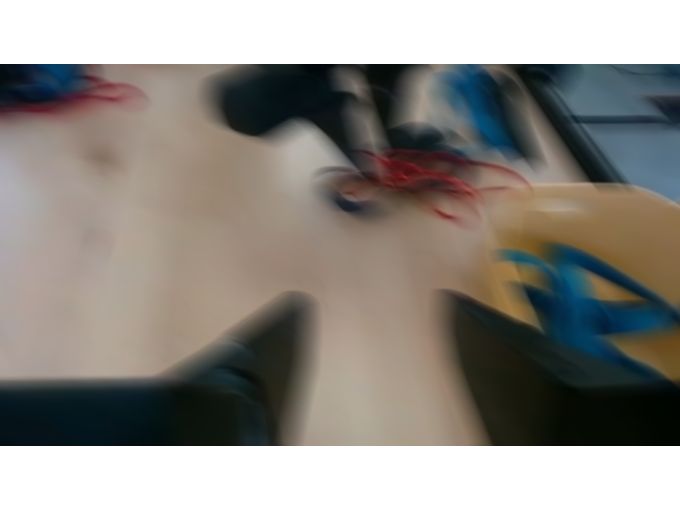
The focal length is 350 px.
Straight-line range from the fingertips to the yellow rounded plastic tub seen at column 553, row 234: 9.9 inches.
